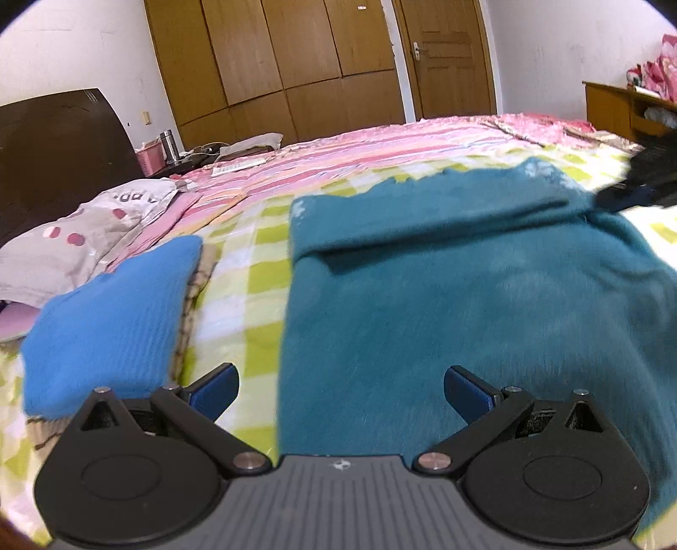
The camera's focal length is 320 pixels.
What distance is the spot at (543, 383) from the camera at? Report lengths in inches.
I'd say 6 in.
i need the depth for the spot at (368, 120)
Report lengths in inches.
I'd say 83 in.
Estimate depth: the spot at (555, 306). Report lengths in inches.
Estimated at 9 in.
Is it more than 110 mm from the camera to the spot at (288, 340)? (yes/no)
Yes.
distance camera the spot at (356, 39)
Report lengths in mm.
1715 mm.
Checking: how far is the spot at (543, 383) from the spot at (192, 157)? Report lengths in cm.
Somewhere around 170 cm.
